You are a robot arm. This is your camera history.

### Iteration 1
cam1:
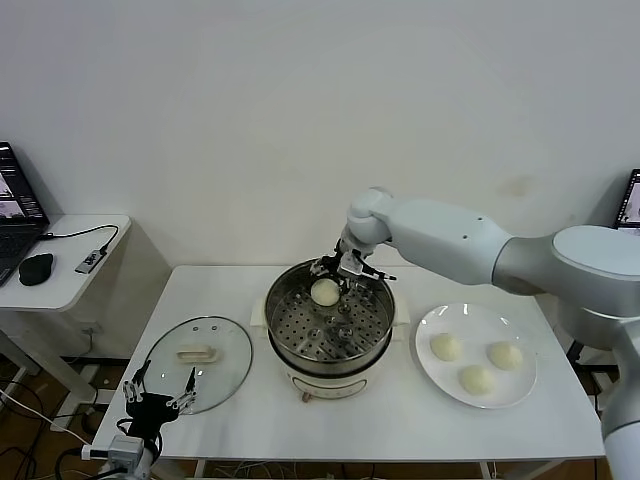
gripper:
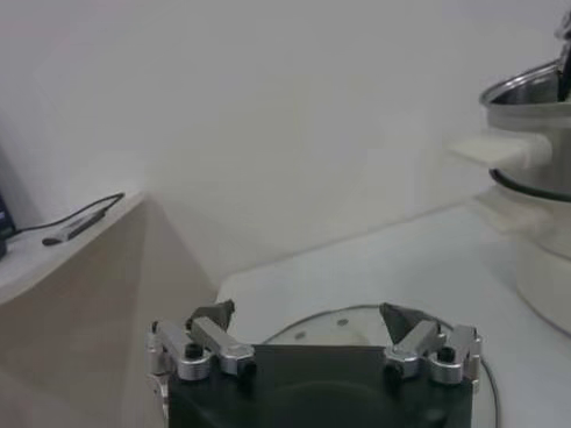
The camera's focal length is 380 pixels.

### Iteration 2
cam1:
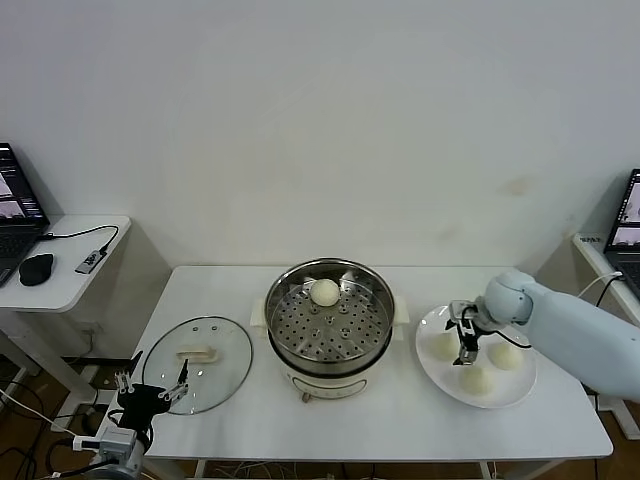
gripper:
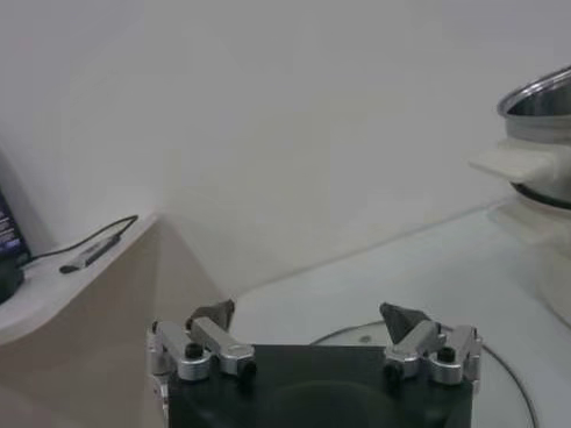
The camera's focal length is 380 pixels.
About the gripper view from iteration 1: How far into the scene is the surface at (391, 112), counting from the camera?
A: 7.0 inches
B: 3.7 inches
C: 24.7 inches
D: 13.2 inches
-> C
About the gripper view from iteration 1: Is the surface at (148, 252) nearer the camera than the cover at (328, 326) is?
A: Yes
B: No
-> B
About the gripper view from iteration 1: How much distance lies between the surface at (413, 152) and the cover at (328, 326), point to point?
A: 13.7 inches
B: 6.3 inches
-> A
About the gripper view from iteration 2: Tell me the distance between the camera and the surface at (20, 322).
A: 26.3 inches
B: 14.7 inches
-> B
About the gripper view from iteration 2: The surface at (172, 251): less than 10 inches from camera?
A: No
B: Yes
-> A
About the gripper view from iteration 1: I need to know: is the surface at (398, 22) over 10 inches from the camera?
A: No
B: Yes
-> B
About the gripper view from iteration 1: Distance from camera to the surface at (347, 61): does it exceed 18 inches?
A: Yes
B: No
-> A
